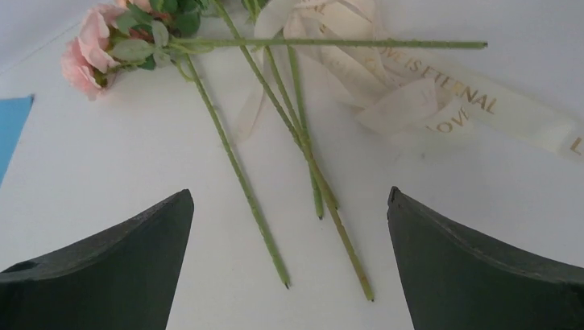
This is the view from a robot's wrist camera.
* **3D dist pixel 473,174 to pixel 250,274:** 174 millimetres.
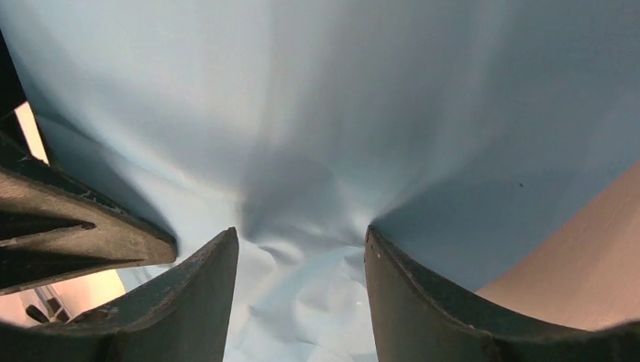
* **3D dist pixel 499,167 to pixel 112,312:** 105 millimetres.
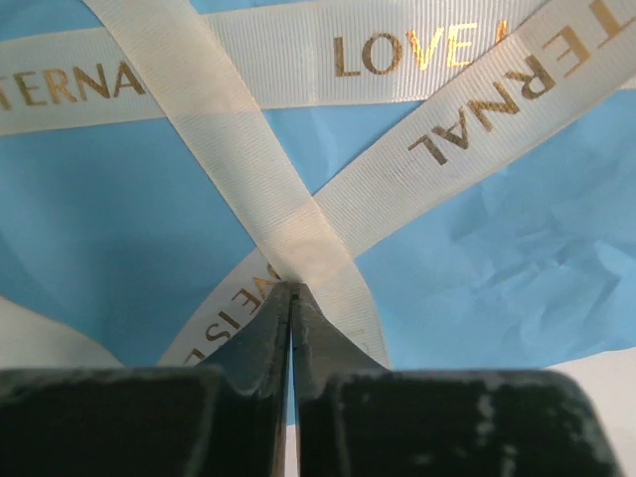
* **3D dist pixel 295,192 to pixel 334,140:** 19 millimetres.
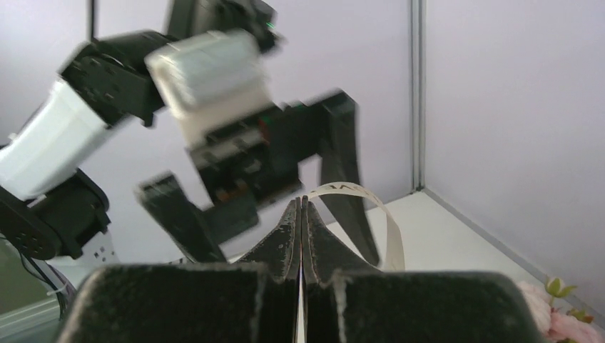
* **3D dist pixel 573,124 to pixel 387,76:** 418 millimetres.
